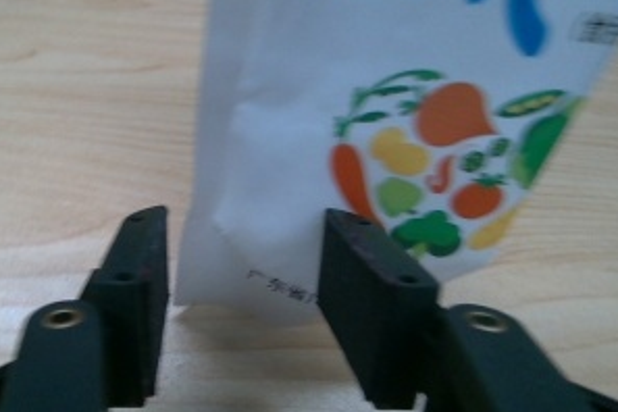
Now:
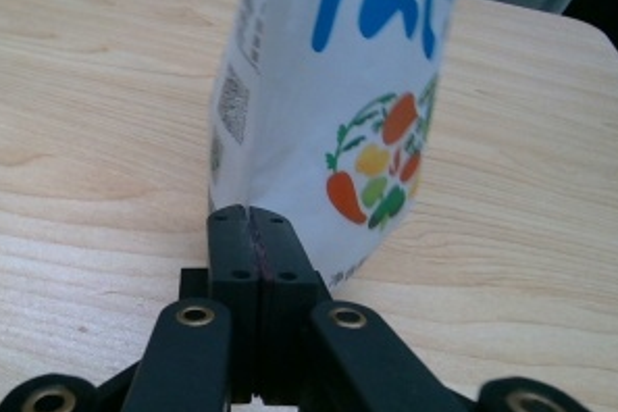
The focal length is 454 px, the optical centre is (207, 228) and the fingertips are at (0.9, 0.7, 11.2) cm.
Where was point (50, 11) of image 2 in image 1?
out of view
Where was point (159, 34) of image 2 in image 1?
[92, 25]
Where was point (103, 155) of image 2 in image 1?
[49, 183]
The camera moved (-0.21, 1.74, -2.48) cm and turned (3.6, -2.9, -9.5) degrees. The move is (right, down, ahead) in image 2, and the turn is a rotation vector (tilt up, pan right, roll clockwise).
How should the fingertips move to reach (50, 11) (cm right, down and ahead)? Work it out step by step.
Match in image 1: out of view, so can't triangulate
Estimated depth ~ 28.1 cm
Right of the camera ~ -9.8 cm
Down from the camera ~ -13.6 cm
From the fingertips = (right, down, depth) - fingertips = (-9.8, -13.6, 28.1) - (0.9, 0.7, 11.2) = (-10.7, -14.3, 16.9) cm
Between the fingers? no
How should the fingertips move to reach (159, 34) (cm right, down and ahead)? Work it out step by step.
Match in image 1: (92, 25)
Lens distortion: small
Without the rotation = (92, 25) rotated by (-3.6, 2.9, 9.5) degrees = (150, 46)
Shift in y = 46 - 34 = 12 px
Pixels from centre = 46 - 228 = -182 px
Depth = (focal length * move down - pixels from centre * move ahead) / shift = (454 * 1.74 - (-182) * (-2.48)) / 12 = (789.96 - 451.36) / 12 = 338.6 / 12 = 28.2 cm
Right of the camera = (x - centre x) * depth / focal length = (159 - 207) * 28.2 / 454 = -3.0 cm
Down from the camera = (y - centre y) * depth / focal length = (34 - 228) * 28.2 / 454 = -12.1 cm
From the fingertips = (right, down, depth) - fingertips = (-3.0, -12.1, 28.2) - (0.9, 0.7, 11.2) = (-3.9, -12.8, 17.0) cm
Between the fingers? no
